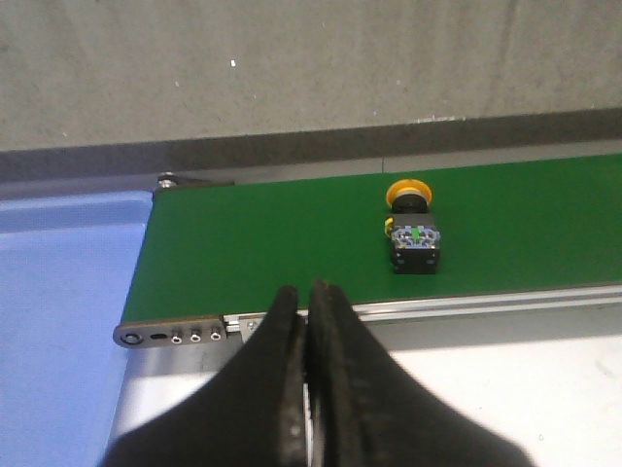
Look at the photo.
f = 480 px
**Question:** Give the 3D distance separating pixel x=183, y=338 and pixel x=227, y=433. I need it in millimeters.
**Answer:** Around 312 mm.

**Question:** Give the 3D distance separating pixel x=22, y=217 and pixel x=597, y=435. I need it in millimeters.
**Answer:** Around 559 mm.

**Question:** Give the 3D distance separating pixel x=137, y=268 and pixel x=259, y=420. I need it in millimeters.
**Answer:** Around 352 mm.

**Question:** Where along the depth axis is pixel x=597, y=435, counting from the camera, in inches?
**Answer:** About 13.4 in from the camera.

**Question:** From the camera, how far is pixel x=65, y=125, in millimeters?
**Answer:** Around 505 mm.

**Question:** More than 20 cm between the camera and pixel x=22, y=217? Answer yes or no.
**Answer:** Yes.

